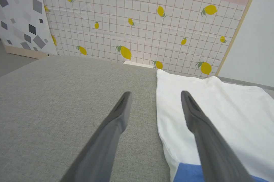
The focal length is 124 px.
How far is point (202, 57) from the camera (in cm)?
86.1
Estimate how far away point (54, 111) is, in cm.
21.2
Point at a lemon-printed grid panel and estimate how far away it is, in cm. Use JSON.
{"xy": [141, 30], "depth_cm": 81.7}
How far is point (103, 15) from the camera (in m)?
0.795
